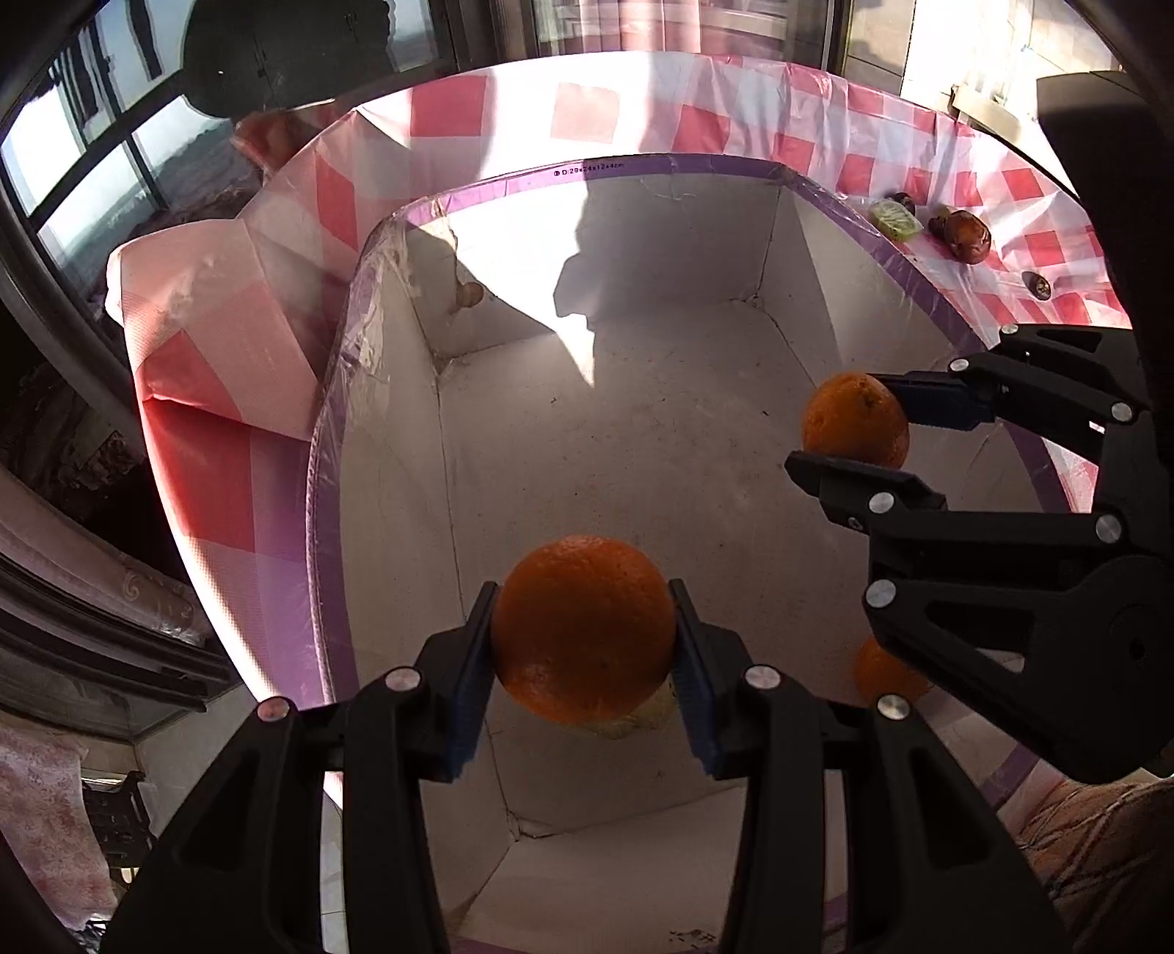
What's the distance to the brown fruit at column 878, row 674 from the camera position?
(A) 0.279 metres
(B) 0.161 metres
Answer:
(B)
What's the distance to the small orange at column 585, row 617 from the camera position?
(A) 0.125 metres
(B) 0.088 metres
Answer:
(B)
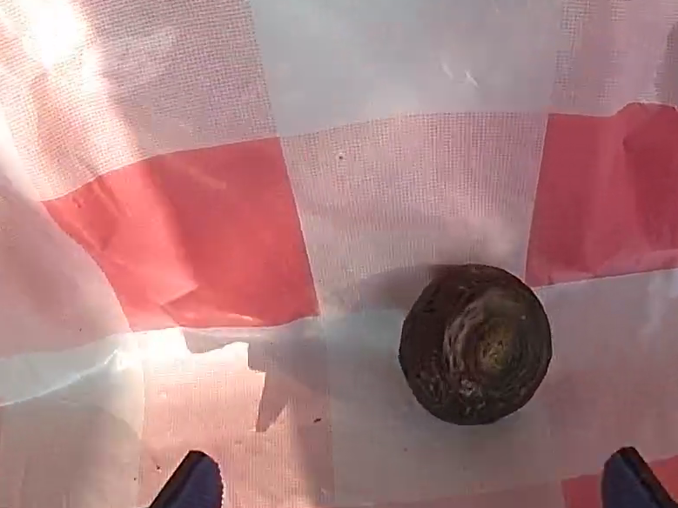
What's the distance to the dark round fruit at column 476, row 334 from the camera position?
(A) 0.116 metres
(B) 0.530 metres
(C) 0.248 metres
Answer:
(A)
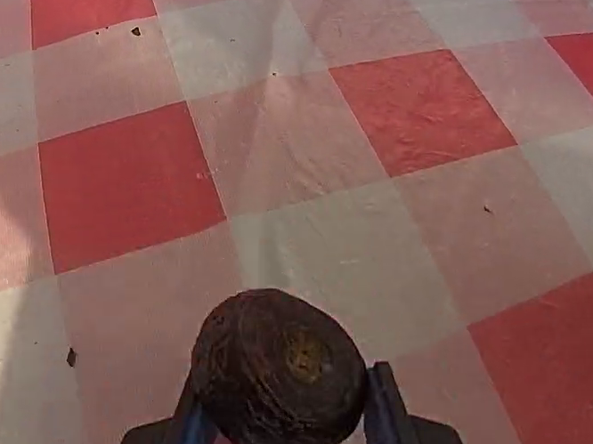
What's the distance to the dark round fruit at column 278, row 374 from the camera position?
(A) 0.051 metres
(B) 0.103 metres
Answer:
(B)
